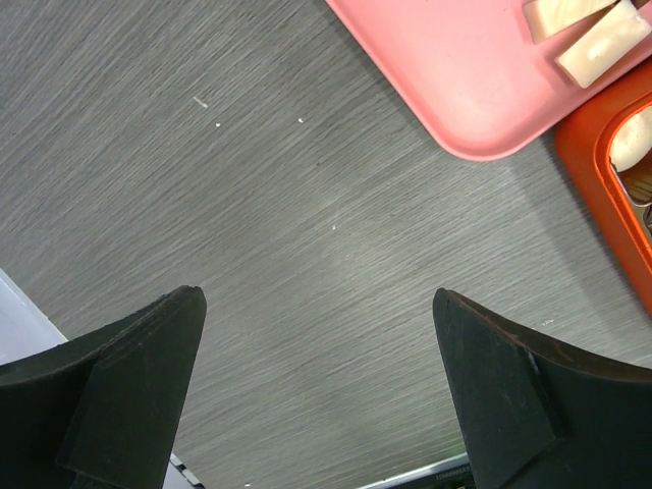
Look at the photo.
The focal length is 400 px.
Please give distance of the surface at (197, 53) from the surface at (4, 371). ~227 millimetres
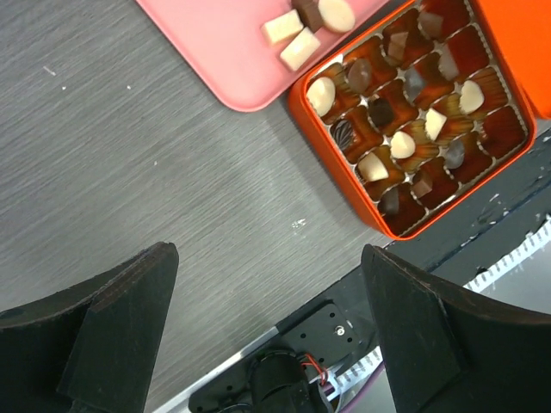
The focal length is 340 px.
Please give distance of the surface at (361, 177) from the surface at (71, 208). ~287 millimetres
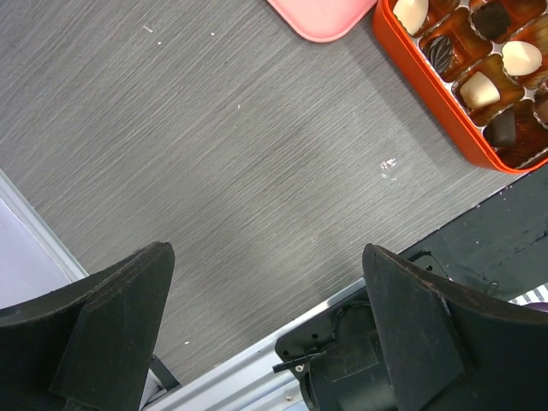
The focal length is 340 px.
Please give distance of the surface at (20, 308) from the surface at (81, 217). ~352 millimetres
